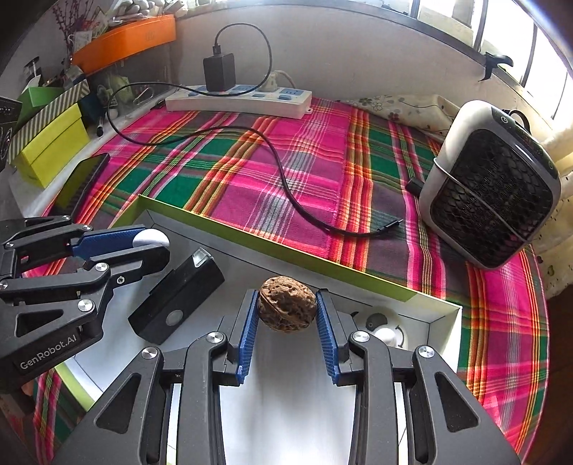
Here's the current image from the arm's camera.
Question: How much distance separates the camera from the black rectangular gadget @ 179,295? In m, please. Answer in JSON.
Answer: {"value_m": 0.11}

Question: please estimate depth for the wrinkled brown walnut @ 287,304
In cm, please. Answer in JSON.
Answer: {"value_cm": 10}

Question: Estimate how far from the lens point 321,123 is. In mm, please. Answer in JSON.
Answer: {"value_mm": 279}

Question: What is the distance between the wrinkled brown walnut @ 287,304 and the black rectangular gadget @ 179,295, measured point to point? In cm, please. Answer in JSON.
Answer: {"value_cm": 6}

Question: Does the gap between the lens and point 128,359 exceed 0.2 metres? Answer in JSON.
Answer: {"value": false}

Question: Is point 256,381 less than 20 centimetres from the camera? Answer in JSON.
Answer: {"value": true}

